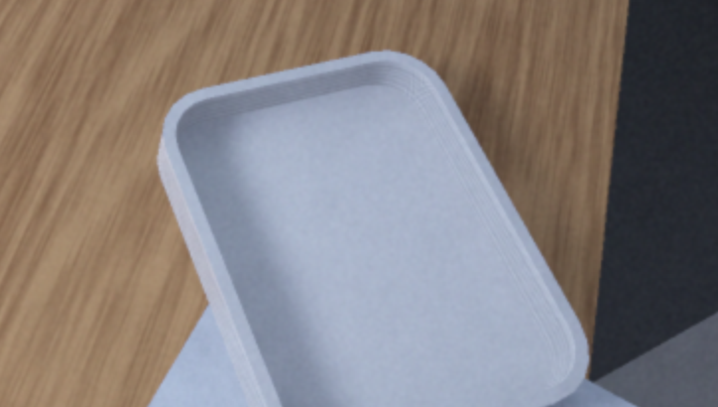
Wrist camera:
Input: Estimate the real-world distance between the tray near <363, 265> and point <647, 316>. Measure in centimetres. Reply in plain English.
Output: 89.1 cm or so.
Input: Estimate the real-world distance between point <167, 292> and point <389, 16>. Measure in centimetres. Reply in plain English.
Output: 23.3 cm or so.
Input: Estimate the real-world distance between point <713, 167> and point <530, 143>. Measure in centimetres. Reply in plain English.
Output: 98.1 cm or so.
